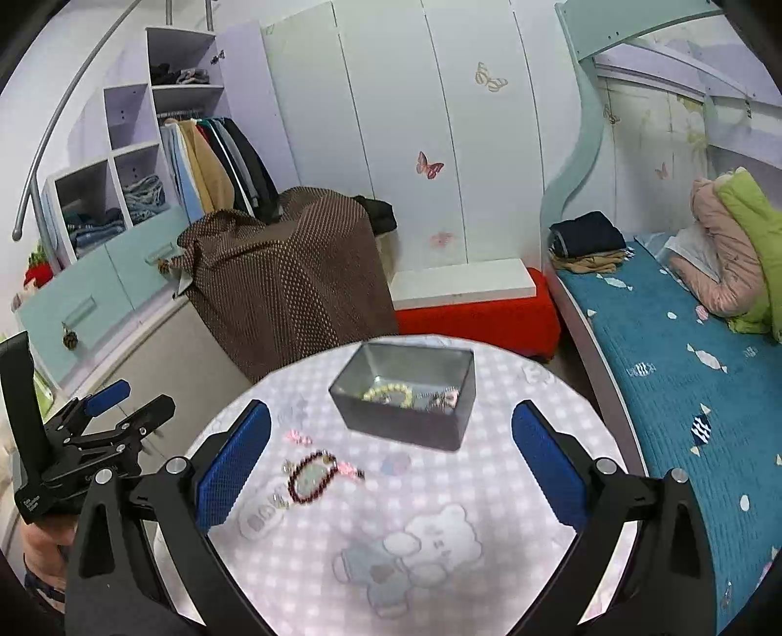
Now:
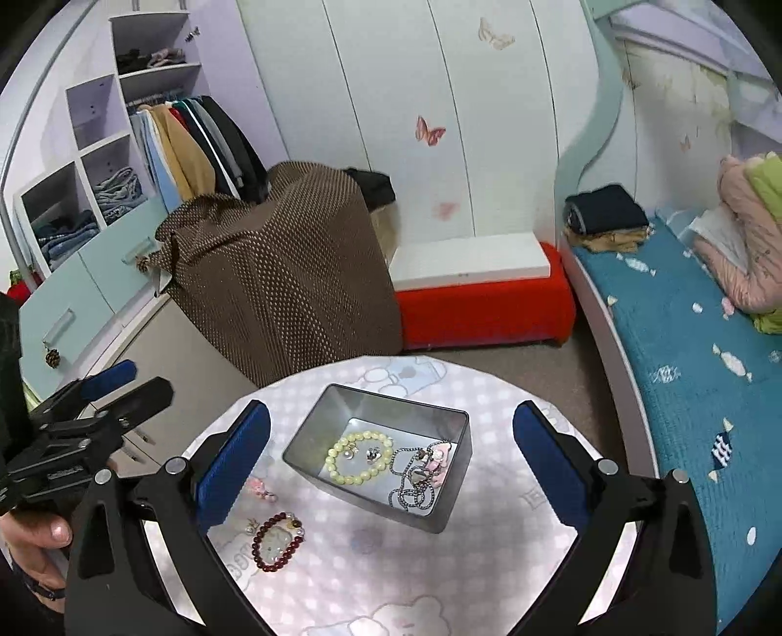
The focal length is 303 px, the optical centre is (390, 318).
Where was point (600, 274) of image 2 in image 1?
[580, 291]
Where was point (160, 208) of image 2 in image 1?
[182, 217]
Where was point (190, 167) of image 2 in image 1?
[213, 182]
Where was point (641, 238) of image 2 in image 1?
[619, 259]
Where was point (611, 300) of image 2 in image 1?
[591, 312]
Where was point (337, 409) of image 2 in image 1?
[366, 365]
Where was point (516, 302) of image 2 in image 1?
[505, 320]
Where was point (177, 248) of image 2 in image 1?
[200, 254]
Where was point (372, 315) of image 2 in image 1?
[375, 329]
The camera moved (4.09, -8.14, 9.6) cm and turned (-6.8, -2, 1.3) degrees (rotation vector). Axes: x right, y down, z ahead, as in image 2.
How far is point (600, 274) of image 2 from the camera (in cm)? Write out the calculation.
In image 1: (580, 291)
Lens distortion: too large to triangulate
Estimated depth: about 81.1 cm
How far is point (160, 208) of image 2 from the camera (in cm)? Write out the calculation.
In image 1: (182, 217)
Lens distortion: too large to triangulate
Estimated depth: about 76.1 cm
